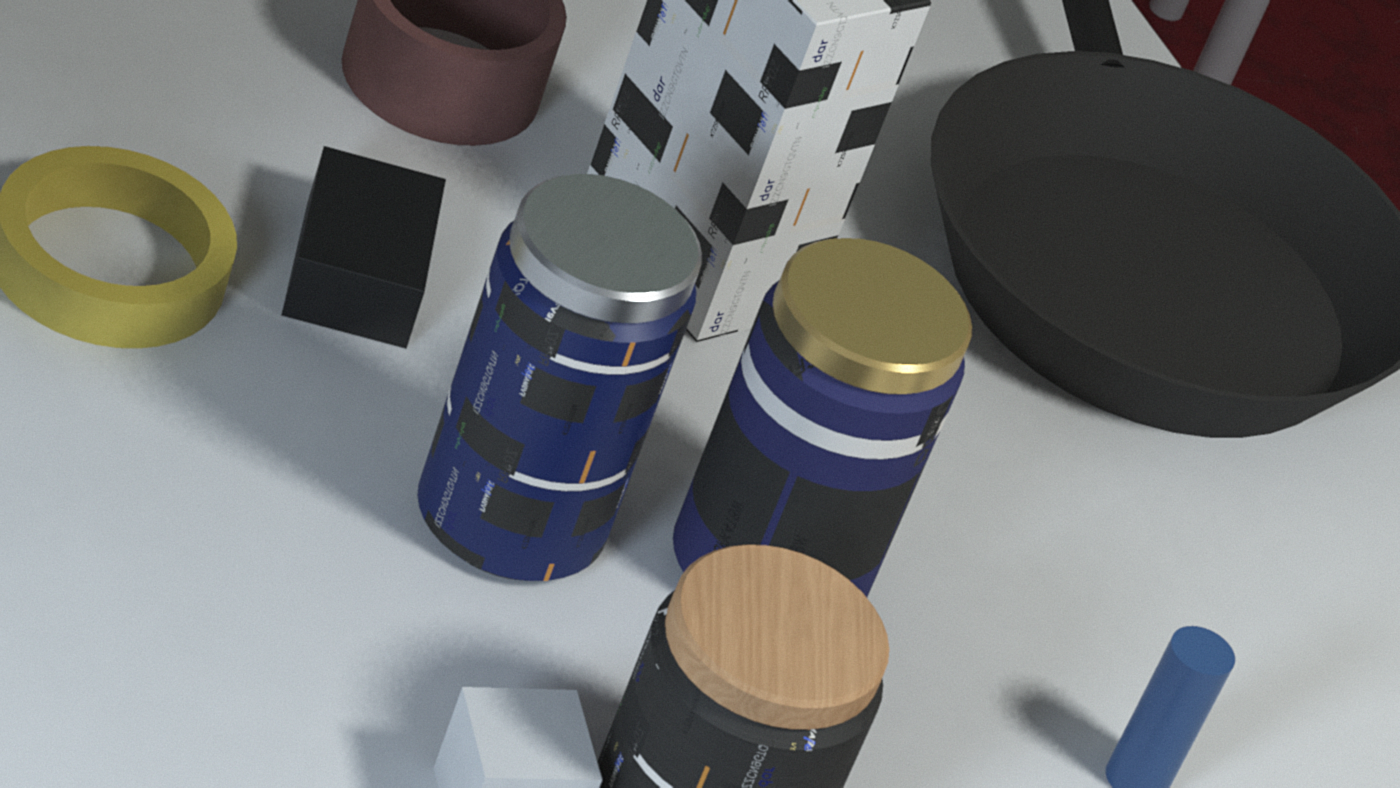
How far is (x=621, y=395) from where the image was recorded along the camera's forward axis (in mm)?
1533

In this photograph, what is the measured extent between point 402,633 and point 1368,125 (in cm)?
183.7

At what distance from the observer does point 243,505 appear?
1.585 m

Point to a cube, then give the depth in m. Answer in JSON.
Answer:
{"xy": [517, 741], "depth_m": 1.469}

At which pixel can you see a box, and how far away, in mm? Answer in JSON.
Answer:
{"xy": [754, 128], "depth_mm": 1676}

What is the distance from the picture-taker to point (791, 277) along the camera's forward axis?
5.078ft

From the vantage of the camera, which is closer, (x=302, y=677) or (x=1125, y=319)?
(x=302, y=677)

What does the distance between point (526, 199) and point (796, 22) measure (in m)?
0.172

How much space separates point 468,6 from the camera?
184.6 cm

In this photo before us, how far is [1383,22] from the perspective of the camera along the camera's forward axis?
3372 millimetres

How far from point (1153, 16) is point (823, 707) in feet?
6.303

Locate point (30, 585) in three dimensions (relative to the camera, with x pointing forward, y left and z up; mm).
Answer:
(1520, 250, -72)

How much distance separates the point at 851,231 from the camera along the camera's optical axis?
72.07 inches

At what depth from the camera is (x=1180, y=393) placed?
1.748 metres

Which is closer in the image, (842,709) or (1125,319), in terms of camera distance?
(842,709)

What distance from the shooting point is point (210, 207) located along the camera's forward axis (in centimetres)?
167.6

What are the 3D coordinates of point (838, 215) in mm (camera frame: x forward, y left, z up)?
(1736, -59, 76)

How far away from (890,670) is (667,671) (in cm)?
19.7

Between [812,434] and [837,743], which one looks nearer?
[837,743]
